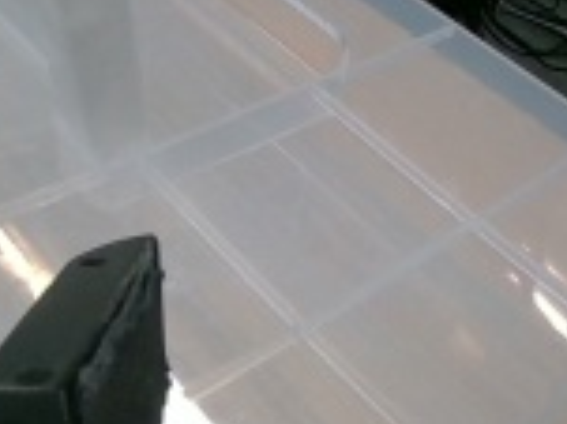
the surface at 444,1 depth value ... 68.2 inches
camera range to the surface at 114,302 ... 3.3 inches
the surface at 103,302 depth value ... 3.3 inches
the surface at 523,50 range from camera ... 71.2 inches
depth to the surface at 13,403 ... 2.7 inches
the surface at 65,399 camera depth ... 2.7 inches
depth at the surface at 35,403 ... 2.7 inches
